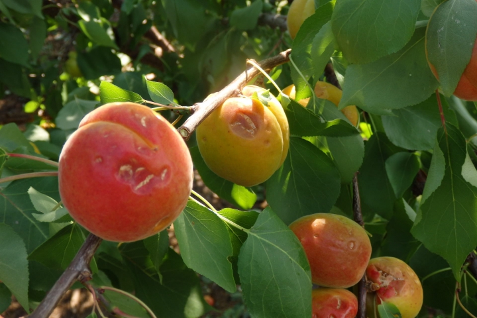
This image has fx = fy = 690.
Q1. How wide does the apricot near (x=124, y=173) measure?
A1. 4.9 centimetres.

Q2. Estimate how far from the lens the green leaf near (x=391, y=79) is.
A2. 31.5 centimetres.

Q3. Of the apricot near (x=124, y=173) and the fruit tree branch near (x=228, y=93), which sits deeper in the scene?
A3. The fruit tree branch.

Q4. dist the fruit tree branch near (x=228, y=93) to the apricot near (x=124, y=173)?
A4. 8.5 centimetres.

